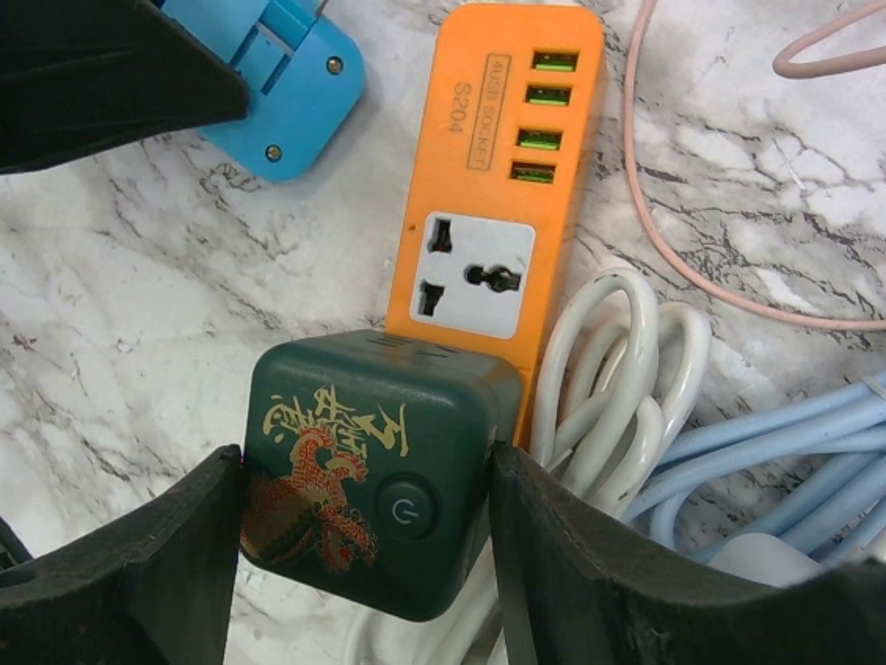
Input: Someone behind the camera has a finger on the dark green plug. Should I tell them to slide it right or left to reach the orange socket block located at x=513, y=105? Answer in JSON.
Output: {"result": "right"}
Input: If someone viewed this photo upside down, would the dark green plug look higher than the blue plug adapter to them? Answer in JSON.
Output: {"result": "yes"}
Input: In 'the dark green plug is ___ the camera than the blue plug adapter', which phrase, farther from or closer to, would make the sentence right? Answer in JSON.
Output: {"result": "closer to"}
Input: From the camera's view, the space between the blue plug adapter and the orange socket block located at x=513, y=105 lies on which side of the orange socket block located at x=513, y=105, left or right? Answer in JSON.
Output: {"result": "left"}
